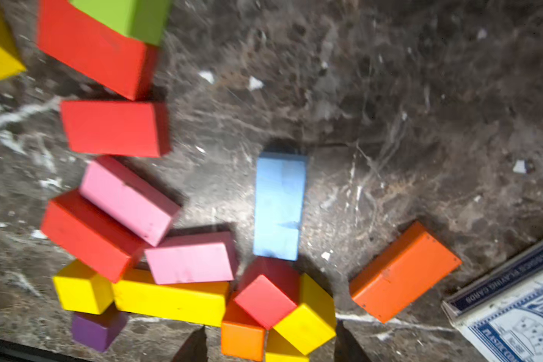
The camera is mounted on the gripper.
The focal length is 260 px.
Please tell me the depth of the pink block at (114,188) as seen from the camera. Measure in cm. A rough figure will do.
Answer:
16 cm
From the fingertips, how far forward (along the gripper axis) is the long blue block at (281,169) in cm? A rough figure will do.
Answer:
7 cm
Tell me the sideways distance I'd have to cover to line up with the pink block at (114,188). Measure in cm. A rough figure will do.
Answer:
left: 10 cm
